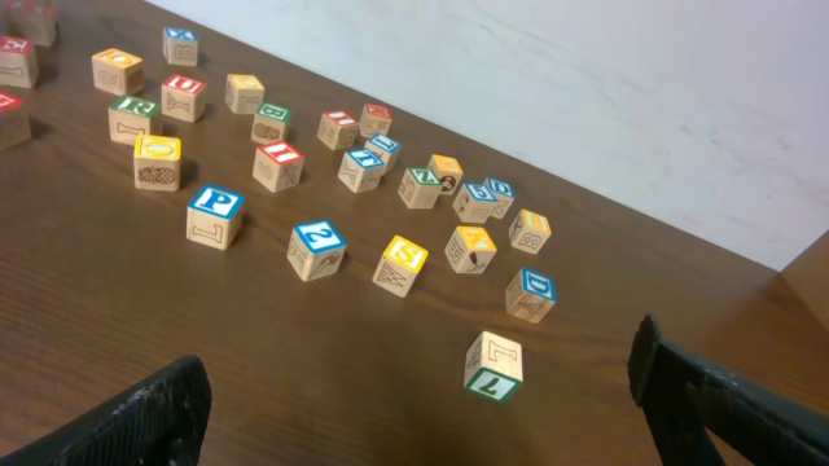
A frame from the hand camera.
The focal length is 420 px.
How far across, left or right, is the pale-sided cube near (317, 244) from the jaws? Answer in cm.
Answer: left 6.6 cm
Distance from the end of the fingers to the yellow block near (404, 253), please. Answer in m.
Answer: about 0.229 m
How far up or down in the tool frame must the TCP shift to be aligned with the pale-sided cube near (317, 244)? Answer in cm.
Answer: down 6.0 cm
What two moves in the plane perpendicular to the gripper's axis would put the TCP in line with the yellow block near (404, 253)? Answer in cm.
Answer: left 0.6 cm, down 7.8 cm
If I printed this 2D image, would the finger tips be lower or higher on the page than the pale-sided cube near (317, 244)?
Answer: lower
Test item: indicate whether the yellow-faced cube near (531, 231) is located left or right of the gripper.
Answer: right
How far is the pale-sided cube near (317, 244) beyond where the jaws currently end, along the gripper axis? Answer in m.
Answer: about 0.194 m
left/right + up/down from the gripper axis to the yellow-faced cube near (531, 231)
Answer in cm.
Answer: right 12.0 cm, down 10.5 cm
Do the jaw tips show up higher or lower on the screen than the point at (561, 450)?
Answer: higher
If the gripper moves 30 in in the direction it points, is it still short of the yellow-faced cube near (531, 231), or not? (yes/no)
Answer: no
